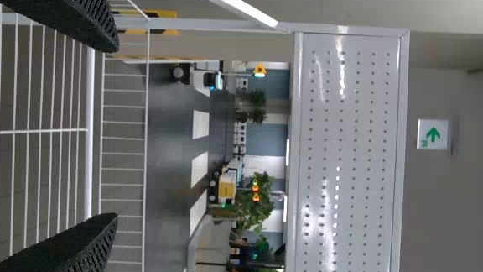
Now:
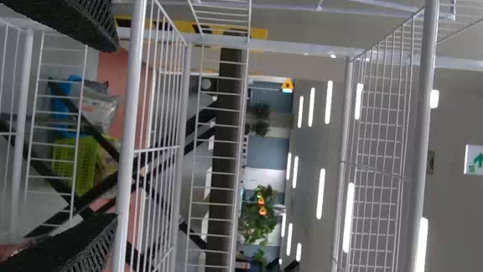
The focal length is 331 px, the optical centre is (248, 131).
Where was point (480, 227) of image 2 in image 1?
[477, 203]
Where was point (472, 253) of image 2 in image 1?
[470, 228]
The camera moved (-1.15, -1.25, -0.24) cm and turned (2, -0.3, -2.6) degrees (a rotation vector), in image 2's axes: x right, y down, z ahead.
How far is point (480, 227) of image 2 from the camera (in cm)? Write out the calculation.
In image 1: (477, 203)
Lens distortion: small
Without the rotation = (477, 203) rotated by (-2, 0.3, 2.6) degrees = (478, 226)
Parallax in x = 478 - 480 = -2 px, too small to triangulate
Depth ≈ 203.1 cm
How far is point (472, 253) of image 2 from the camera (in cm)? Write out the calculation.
In image 1: (470, 228)
Lens distortion: small
Without the rotation = (470, 228) rotated by (-2, 0.3, 2.6) degrees = (470, 251)
Parallax in x = 470 - 472 = -2 px, too small to triangulate
Depth ≈ 207.4 cm
